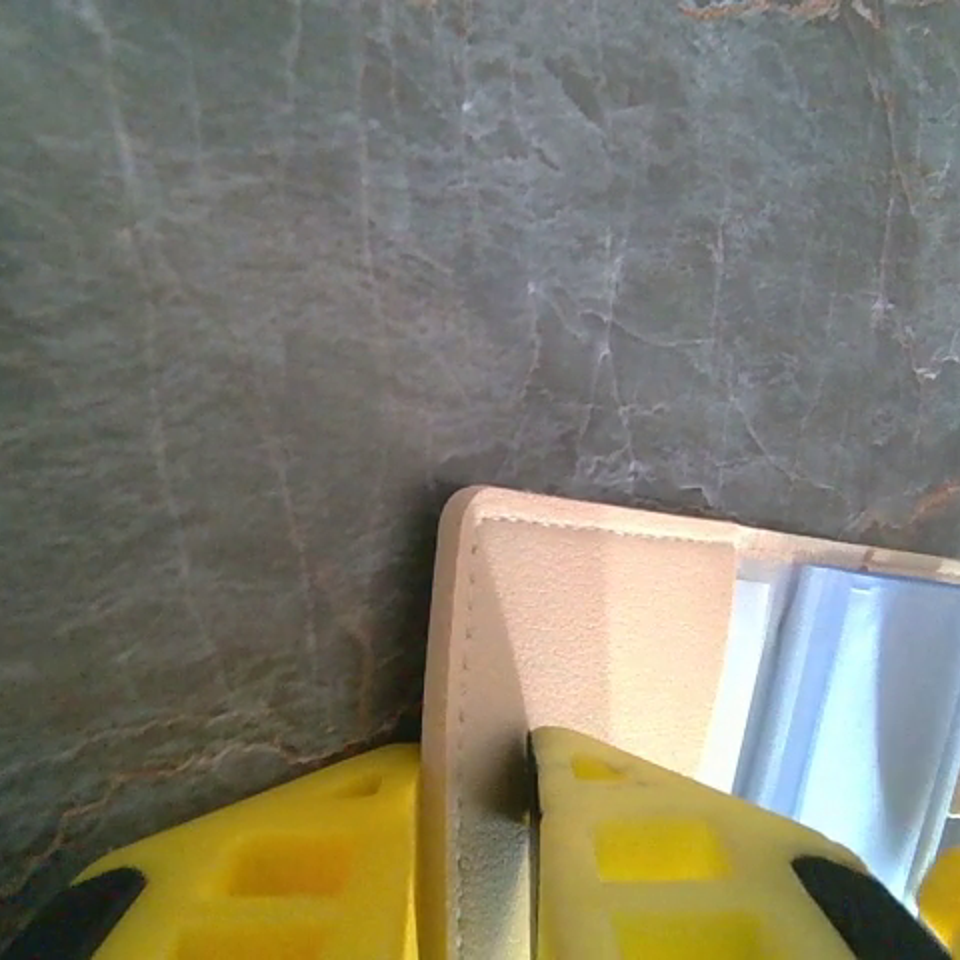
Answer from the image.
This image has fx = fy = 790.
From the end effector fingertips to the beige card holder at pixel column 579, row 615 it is 22 mm.
